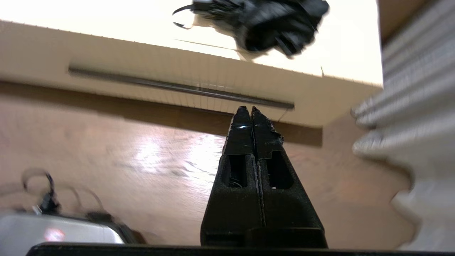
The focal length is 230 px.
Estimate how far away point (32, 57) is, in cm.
55.9
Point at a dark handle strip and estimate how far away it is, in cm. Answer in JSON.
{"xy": [76, 71], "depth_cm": 57.3}
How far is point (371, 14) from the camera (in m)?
0.494
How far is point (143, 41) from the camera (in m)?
0.437
